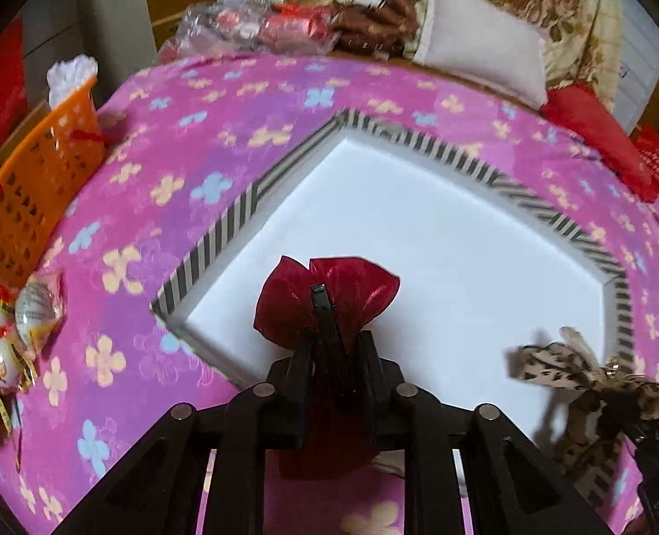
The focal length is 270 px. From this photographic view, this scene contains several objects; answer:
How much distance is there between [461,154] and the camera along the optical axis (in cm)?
19.7

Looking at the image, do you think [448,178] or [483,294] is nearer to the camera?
[483,294]

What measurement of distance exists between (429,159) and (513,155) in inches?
5.78

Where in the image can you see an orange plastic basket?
(33,185)

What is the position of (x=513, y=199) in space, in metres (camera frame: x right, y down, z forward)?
(0.158, -0.060, 0.192)

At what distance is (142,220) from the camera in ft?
0.65

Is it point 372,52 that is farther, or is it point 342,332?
point 372,52

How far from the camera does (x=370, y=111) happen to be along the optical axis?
0.29m

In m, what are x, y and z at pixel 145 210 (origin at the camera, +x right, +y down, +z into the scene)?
(-0.168, -0.053, 0.205)

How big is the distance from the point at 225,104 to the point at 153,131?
0.341ft

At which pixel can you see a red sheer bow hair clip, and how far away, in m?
[365,287], 0.122 m

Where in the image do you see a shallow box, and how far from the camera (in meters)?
(232, 225), 0.163 meters

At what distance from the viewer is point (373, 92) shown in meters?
0.33

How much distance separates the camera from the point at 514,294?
17.0cm

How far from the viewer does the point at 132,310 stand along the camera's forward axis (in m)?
0.16

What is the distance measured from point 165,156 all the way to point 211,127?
0.06 metres

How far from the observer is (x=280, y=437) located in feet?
0.20

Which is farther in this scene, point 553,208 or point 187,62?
point 187,62

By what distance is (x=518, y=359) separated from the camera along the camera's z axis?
0.15 metres

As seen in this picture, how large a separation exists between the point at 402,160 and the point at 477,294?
135mm
